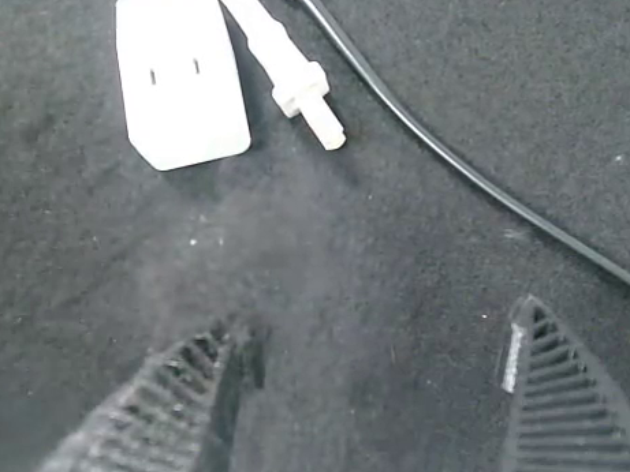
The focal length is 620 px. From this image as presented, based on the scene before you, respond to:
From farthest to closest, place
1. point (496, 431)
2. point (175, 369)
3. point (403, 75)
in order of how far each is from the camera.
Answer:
1. point (403, 75)
2. point (496, 431)
3. point (175, 369)

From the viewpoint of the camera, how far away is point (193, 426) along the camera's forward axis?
0.097 meters

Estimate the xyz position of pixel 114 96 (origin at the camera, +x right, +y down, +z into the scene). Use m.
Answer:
(-0.061, -0.042, 0.188)

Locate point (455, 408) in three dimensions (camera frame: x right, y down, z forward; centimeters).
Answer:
(3.7, 4.5, 16.3)

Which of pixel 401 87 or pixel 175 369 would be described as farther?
pixel 401 87

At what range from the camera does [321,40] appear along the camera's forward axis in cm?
18.6

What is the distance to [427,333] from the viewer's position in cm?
16.7

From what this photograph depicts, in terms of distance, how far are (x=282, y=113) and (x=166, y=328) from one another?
7.0 centimetres

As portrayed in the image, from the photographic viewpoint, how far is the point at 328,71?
18.4cm

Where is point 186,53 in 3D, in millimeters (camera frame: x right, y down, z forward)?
(-34, -49, 166)

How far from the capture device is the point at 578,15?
0.179 meters

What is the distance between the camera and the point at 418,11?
0.184 m

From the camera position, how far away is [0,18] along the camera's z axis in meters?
0.197

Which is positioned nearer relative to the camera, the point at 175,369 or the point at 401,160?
the point at 175,369

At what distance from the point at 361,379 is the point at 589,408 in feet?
0.247

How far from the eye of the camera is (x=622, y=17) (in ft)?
0.584

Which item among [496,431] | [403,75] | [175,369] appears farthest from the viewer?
[403,75]

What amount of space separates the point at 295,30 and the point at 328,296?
0.081m

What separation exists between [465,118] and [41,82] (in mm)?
128

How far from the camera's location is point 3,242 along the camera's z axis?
0.600 feet

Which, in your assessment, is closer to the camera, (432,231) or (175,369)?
(175,369)

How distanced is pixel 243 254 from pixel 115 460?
9.1 centimetres

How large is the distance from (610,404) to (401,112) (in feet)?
0.338
